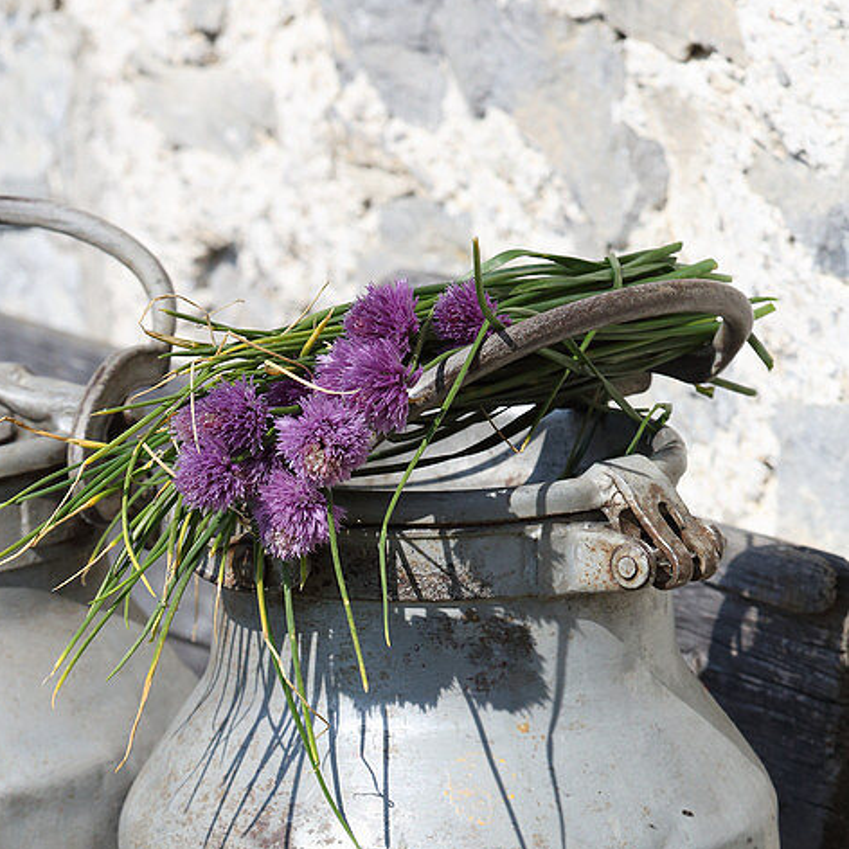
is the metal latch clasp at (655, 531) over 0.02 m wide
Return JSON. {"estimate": true}
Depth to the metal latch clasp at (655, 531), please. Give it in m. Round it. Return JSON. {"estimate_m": 1.5}
